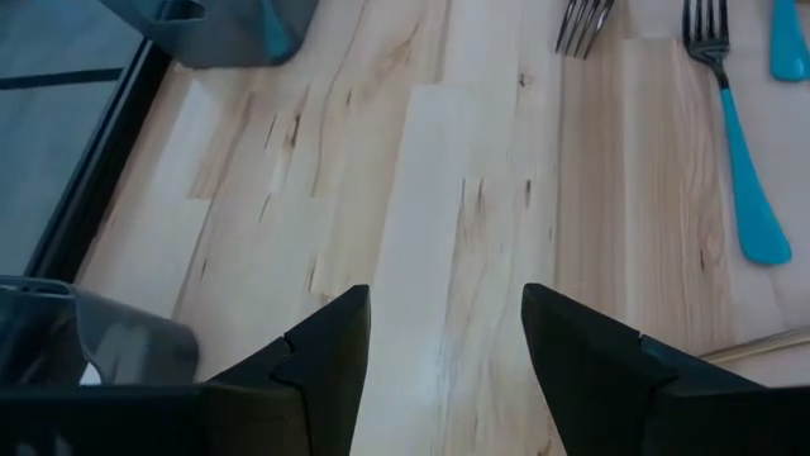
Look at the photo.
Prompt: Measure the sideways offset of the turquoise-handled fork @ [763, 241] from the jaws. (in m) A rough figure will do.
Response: right by 0.15

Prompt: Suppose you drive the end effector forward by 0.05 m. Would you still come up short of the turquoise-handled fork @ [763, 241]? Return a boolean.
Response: true

